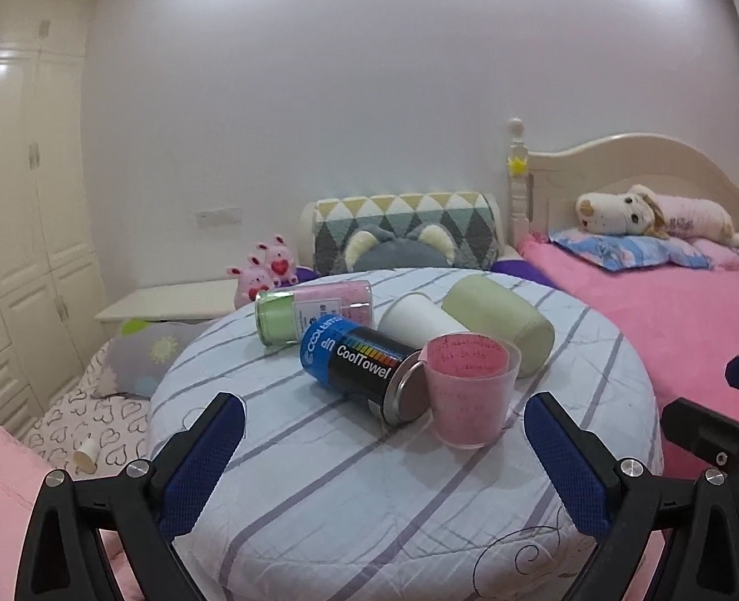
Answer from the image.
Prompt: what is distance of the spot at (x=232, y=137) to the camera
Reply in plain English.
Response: Measured from the camera, the spot at (x=232, y=137) is 50.4in away.

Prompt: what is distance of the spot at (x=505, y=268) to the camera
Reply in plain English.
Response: Measured from the camera, the spot at (x=505, y=268) is 40.7in away.

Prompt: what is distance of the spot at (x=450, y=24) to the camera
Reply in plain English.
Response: Measured from the camera, the spot at (x=450, y=24) is 39.8in away.

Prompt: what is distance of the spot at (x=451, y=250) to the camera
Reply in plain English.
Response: Measured from the camera, the spot at (x=451, y=250) is 42.6in away.

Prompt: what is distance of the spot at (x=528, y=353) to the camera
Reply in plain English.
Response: Measured from the camera, the spot at (x=528, y=353) is 10.8in away.

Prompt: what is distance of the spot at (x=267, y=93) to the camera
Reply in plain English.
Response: Measured from the camera, the spot at (x=267, y=93) is 47.1in away.

